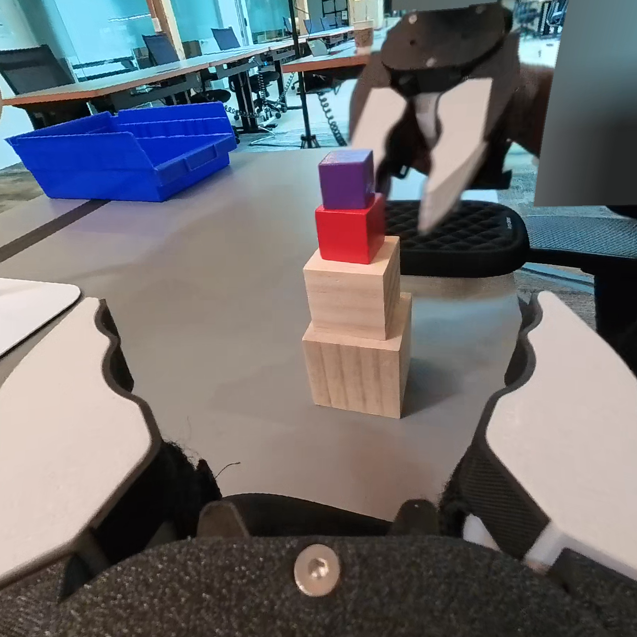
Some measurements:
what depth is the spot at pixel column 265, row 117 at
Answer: It's about 422.9 centimeters away.
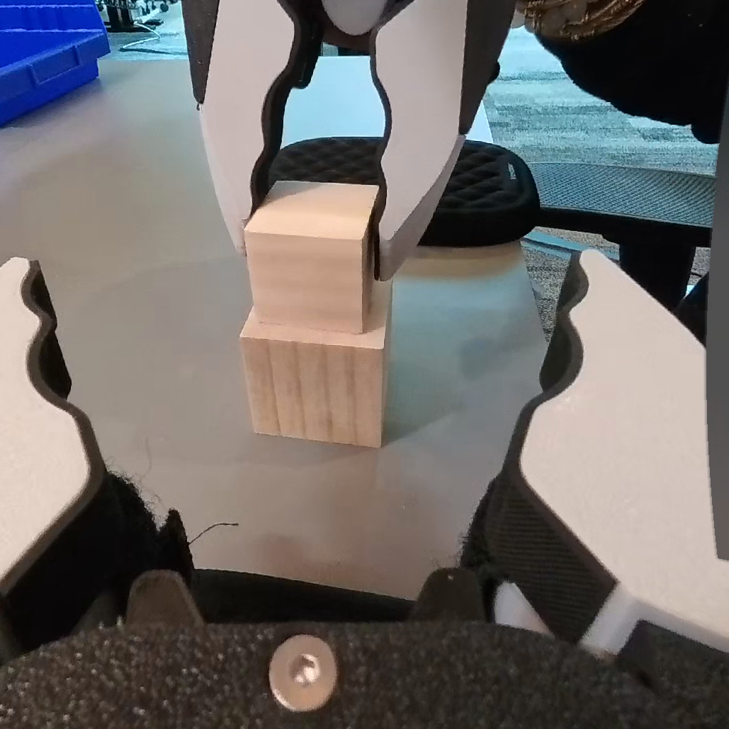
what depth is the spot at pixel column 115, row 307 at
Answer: It's about 28.9 centimeters away.
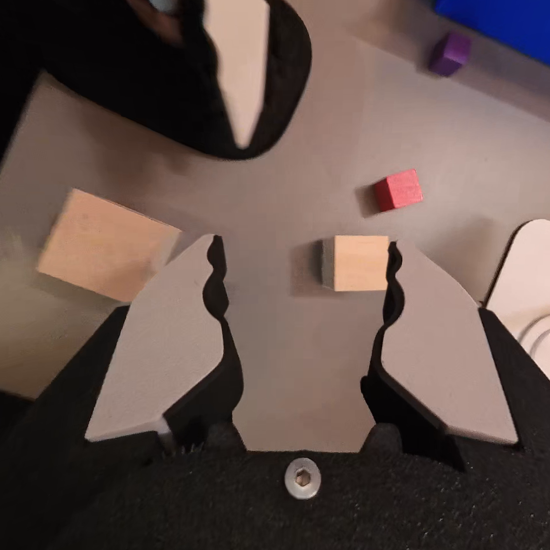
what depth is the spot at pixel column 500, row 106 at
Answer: It's about 25.0 centimeters away.
